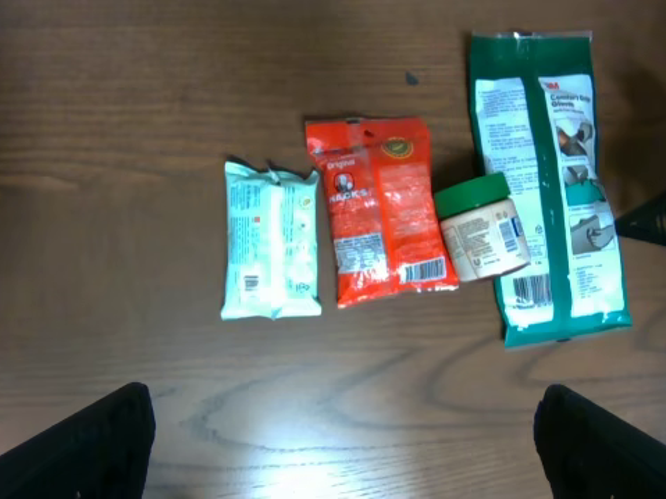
### What depth would a depth sensor at the camera report for the surface at 235,248?
around 38.3 centimetres

### What depth would a depth sensor at the camera report for the surface at 423,91?
around 43.6 centimetres

### What depth would a depth sensor at the camera report for the surface at 250,384?
around 39.9 centimetres

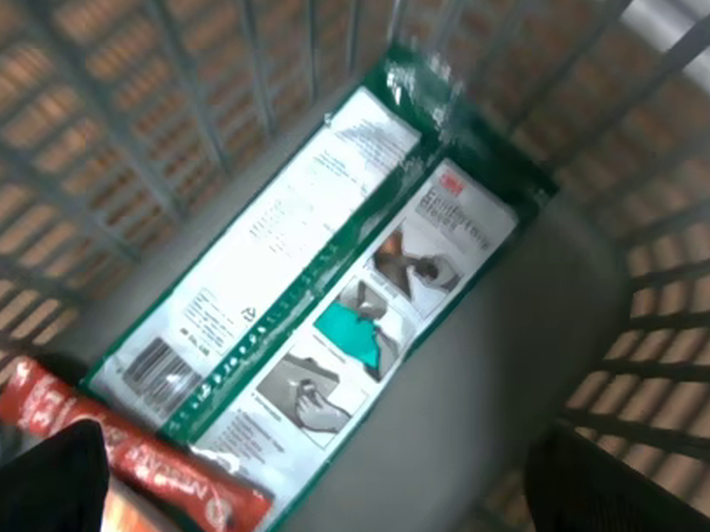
### What depth would a depth sensor at the camera report for the surface at 194,25?
around 20.6 centimetres

### What depth would a depth sensor at the camera report for the surface at 180,93?
around 23.1 centimetres

### What depth would a depth sensor at the camera report for the surface at 641,60?
around 25.8 centimetres

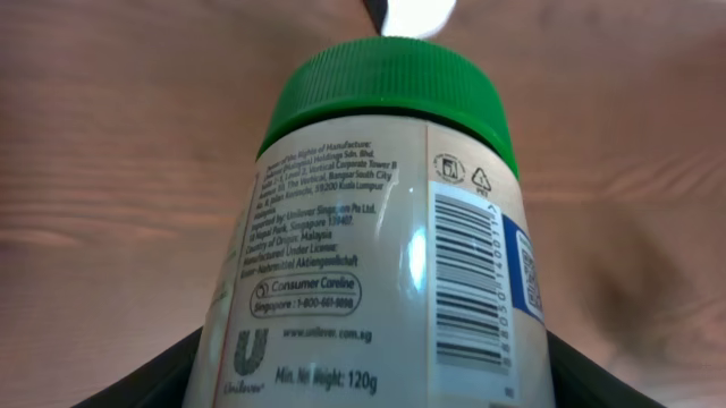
### What depth would a depth sensor at the camera report for the surface at 279,279?
around 6.3 centimetres

### What depth would a depth sensor at the camera report for the surface at 326,156?
around 7.0 centimetres

### What depth would a depth sensor at the camera report for the surface at 656,360?
around 45.1 centimetres

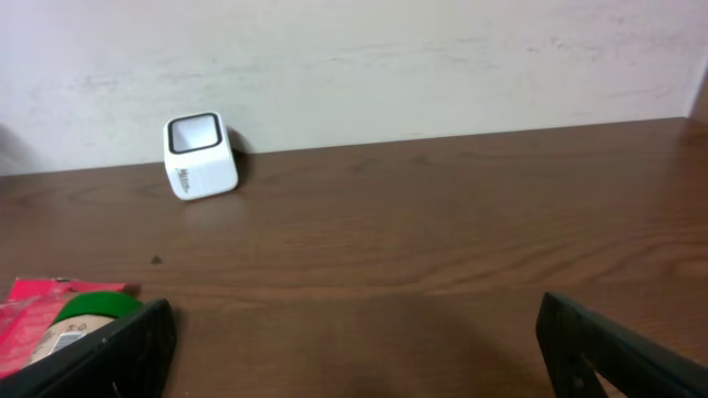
### What depth would a depth sensor at the camera report for the surface at 180,241?
around 41.3 centimetres

### What depth would a depth sensor at the camera report for the surface at 238,237?
around 41.1 centimetres

### What depth would a depth sensor at the camera report for the surface at 260,270?
around 35.8 centimetres

